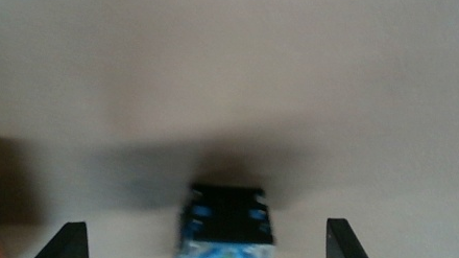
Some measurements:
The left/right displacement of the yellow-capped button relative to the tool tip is 6mm right.
